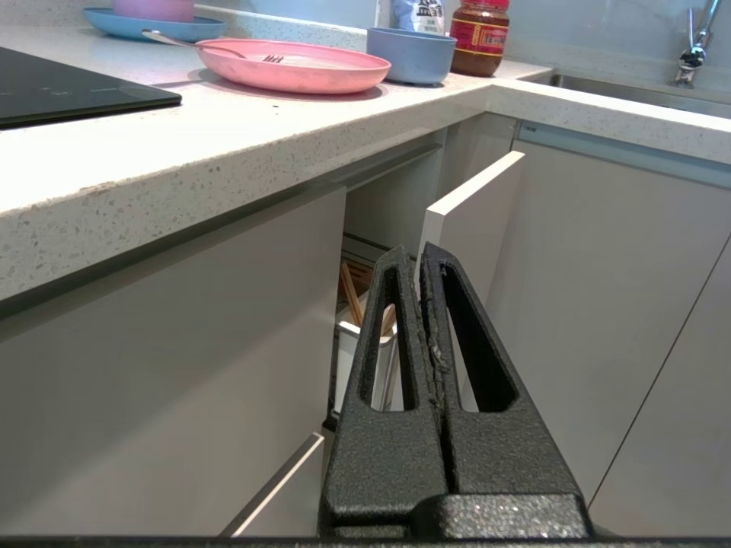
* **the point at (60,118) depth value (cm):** 31.5
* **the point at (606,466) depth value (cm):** 89.2
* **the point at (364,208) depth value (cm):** 82.6
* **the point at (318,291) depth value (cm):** 51.8
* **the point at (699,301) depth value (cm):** 70.4
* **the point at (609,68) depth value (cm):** 111.0
